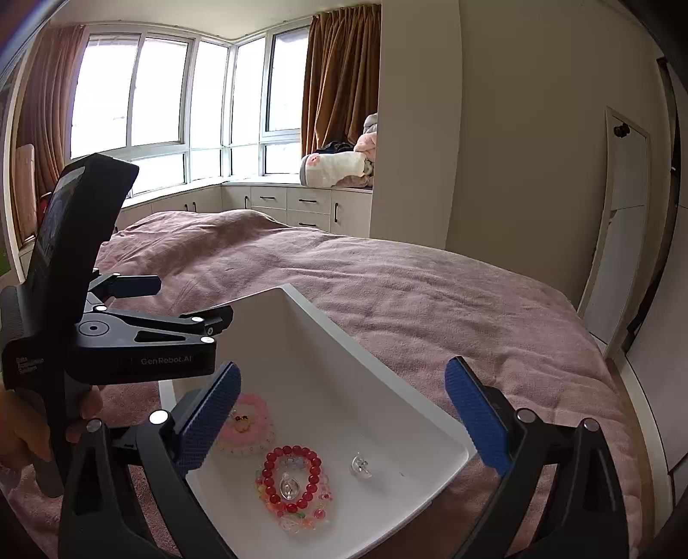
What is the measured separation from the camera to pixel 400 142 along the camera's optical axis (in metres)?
1.048

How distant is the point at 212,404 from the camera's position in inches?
3.35

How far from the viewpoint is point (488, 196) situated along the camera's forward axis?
1.032 metres

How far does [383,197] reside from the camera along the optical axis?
1197 mm

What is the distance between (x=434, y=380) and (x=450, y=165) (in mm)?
1015

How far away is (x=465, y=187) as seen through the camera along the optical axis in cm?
105.7

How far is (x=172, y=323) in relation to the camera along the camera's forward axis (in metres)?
0.121

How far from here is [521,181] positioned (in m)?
0.940

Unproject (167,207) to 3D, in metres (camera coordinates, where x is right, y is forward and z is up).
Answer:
(-1.296, 1.568, 0.579)

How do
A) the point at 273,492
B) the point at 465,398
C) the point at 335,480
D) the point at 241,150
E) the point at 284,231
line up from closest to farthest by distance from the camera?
1. the point at 465,398
2. the point at 273,492
3. the point at 335,480
4. the point at 284,231
5. the point at 241,150

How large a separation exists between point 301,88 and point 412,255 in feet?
7.410

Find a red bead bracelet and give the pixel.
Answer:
[292,479]

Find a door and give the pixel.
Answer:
(619,215)

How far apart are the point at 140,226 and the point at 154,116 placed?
1.707 meters

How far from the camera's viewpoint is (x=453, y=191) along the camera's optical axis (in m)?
1.051

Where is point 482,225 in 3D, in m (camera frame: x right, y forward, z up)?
(0.648, 1.096, 0.286)

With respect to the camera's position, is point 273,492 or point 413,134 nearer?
point 273,492

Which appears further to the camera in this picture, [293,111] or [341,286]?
[293,111]

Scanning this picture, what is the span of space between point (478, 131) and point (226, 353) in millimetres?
1247
